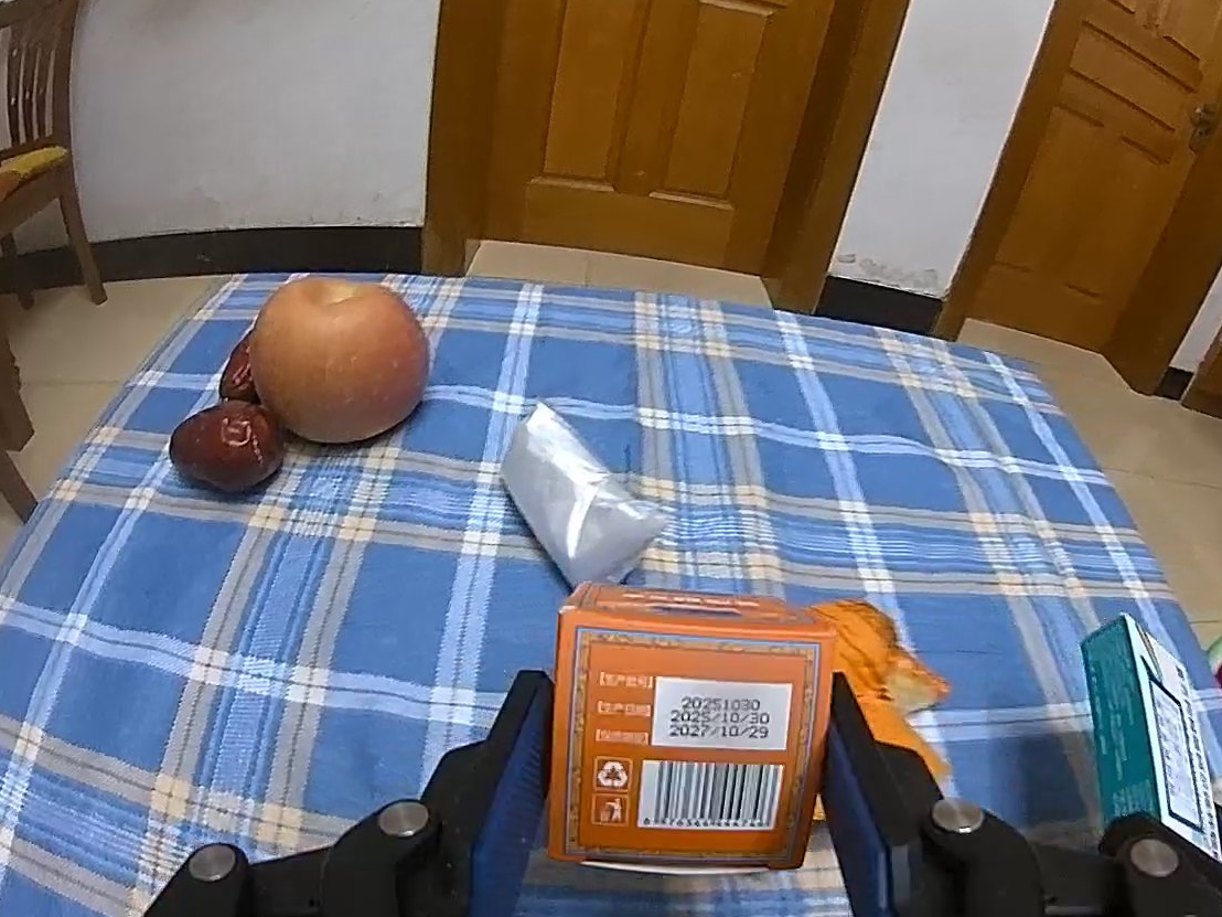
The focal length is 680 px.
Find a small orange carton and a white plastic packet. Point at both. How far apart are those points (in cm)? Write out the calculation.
Small orange carton: at (694, 702), depth ~ 9.9 cm
White plastic packet: at (578, 503), depth ~ 21.7 cm
Offset across the image ~ 4.8 cm
Depth offset = 21.7 - 9.9 = 11.8 cm
Straight-line distance = sqrt(offset across the image**2 + depth offset**2) = sqrt(4.8**2 + 11.8**2) = 12.7 cm
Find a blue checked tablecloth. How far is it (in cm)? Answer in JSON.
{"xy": [258, 669], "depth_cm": 17.7}
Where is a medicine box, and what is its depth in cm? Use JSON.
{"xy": [1146, 735], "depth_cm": 14.3}
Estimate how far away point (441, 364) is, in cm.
30.2
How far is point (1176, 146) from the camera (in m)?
1.478
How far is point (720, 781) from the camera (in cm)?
9.9
